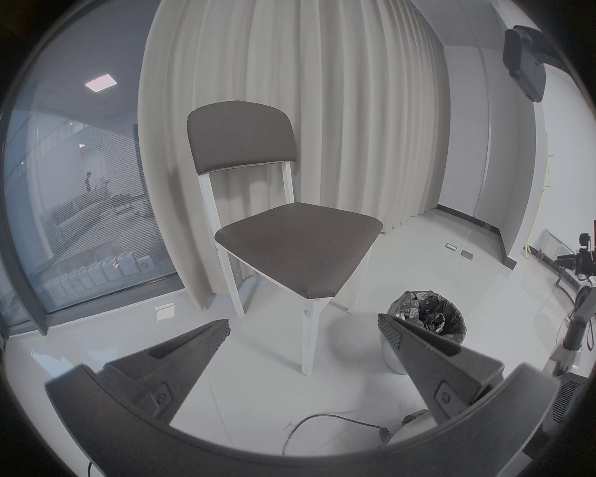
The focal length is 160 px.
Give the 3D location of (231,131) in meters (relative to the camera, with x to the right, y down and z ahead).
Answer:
(-0.192, -0.311, 0.389)

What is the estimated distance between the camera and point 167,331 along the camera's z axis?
0.533 metres

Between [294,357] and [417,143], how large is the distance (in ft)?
6.134

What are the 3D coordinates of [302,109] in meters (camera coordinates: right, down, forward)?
(0.021, -0.555, 0.567)

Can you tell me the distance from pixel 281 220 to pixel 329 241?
0.589 feet

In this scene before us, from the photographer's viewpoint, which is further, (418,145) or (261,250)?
(418,145)

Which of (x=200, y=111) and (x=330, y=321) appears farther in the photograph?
(x=330, y=321)

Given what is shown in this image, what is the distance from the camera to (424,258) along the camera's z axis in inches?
39.93

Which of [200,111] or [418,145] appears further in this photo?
[418,145]

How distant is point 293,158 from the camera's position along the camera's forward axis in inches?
24.01

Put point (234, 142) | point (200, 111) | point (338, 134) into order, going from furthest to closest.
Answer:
point (338, 134)
point (234, 142)
point (200, 111)

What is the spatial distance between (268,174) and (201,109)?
0.382 metres

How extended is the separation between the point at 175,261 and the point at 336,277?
0.570 meters

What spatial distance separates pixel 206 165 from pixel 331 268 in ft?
1.334

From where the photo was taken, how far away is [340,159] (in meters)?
0.746

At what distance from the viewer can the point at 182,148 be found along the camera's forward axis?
43.8 centimetres

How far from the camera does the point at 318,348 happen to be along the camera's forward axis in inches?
21.12

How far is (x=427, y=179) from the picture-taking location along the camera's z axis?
1558 mm

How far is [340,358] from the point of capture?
0.494 m

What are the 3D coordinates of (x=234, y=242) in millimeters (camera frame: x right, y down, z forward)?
(-157, 8, 381)

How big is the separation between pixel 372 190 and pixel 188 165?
1119 mm

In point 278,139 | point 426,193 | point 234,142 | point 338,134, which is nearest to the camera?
point 234,142

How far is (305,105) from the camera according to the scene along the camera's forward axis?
0.557 m
